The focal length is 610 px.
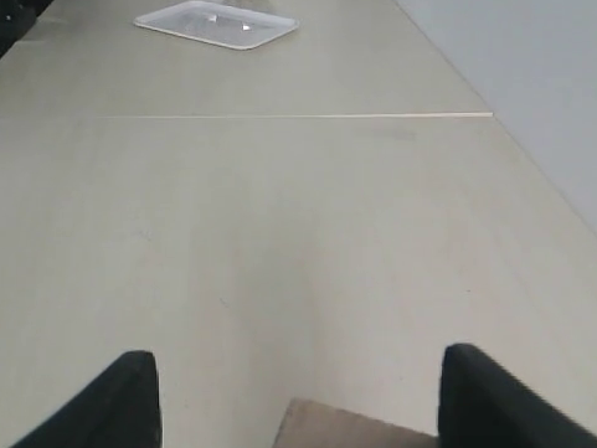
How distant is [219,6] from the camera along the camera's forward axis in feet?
3.848

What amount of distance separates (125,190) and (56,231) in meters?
0.090

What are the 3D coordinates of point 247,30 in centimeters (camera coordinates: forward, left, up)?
(107.6, 8.9, 34.0)

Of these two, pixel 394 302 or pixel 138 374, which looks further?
pixel 394 302

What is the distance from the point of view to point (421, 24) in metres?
1.115

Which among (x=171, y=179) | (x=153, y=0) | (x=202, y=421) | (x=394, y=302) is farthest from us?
(x=153, y=0)

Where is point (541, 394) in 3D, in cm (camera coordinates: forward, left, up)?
(43.7, -17.2, -12.0)

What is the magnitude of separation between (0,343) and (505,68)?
26.05 inches

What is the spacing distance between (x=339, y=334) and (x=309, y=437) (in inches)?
14.30

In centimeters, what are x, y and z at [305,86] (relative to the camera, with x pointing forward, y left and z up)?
(88.7, -1.1, 20.0)

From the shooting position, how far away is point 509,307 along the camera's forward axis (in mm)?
512

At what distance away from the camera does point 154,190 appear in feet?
2.100

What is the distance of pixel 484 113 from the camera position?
2.712 ft

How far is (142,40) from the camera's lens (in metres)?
1.031

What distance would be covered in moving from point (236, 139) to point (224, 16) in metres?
0.482

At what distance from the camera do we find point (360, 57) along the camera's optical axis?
995mm

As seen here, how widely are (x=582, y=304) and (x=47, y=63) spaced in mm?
802

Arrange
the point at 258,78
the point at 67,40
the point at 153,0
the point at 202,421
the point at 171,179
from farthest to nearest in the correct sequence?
1. the point at 153,0
2. the point at 67,40
3. the point at 258,78
4. the point at 171,179
5. the point at 202,421

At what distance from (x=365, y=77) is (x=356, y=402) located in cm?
61.2

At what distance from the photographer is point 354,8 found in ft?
4.015

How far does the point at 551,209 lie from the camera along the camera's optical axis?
0.642m

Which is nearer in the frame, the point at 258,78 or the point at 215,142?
the point at 215,142

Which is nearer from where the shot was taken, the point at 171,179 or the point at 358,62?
the point at 171,179
